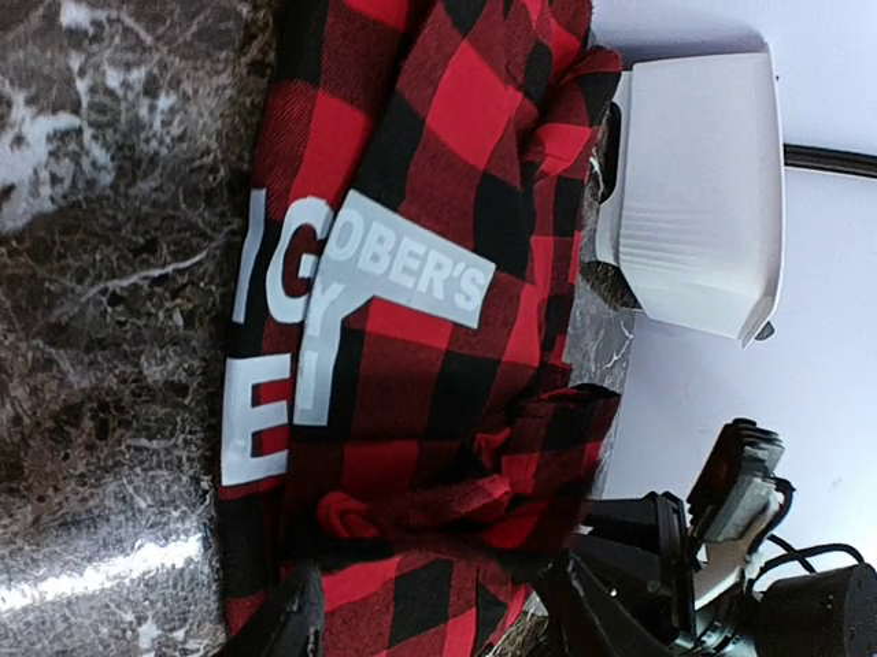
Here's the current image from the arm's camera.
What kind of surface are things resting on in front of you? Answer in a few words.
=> A dark, marble-patterned surface
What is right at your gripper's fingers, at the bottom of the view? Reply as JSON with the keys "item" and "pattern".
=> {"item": "cloth", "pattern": "plaid"}
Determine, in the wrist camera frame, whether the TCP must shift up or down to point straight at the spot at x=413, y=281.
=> Up.
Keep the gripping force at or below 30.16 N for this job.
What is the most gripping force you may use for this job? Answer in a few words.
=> 30.16 N
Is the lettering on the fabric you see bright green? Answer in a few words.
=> No, it's white and grey
